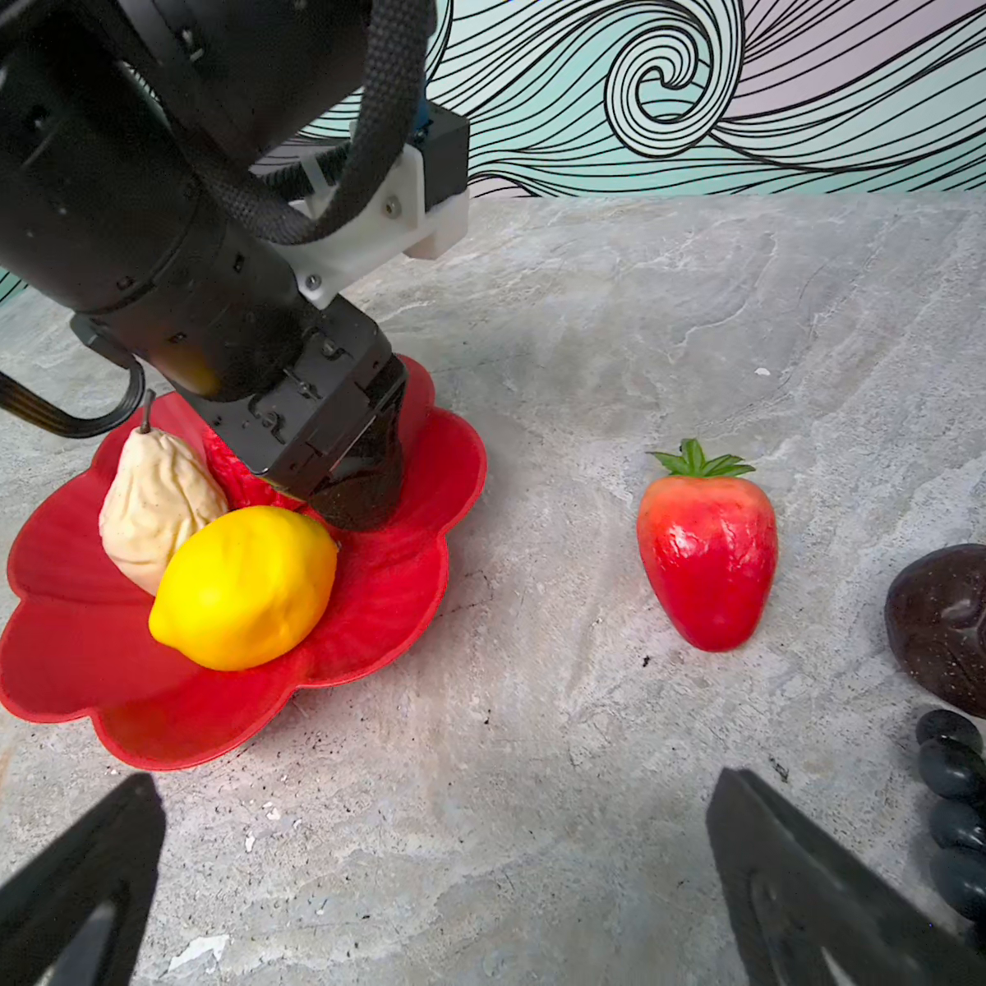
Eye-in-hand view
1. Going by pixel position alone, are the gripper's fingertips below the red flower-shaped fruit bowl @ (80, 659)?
Yes.
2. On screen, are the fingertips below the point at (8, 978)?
No.
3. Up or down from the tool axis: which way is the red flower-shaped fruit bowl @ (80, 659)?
Down.
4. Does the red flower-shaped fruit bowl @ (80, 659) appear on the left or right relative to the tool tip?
Left.
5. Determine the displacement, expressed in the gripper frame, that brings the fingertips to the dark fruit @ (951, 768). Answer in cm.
Right by 17.2 cm; down by 7.3 cm; forward by 6.0 cm.
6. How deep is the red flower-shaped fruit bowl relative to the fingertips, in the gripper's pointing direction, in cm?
14.2 cm.
